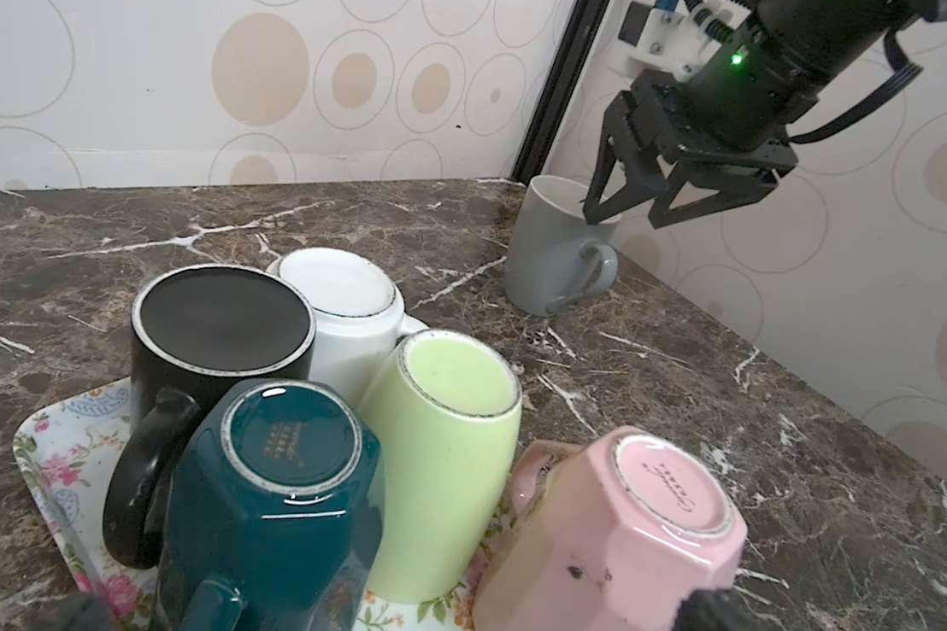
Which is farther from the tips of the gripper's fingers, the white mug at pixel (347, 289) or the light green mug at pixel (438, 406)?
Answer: the white mug
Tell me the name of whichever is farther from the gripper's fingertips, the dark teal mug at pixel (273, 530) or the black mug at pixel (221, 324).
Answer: the black mug
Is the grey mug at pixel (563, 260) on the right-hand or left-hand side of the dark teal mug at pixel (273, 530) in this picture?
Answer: right
